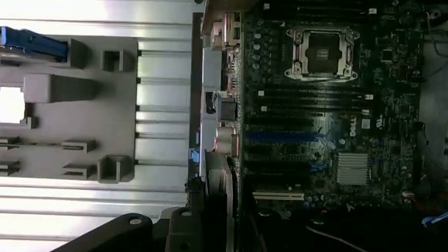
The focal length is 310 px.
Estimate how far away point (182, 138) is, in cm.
44.5
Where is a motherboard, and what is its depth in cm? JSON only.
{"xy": [330, 66], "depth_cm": 41.9}
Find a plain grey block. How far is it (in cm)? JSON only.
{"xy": [44, 88], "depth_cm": 29.7}
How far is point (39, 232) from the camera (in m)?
0.453
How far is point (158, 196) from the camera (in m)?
0.449
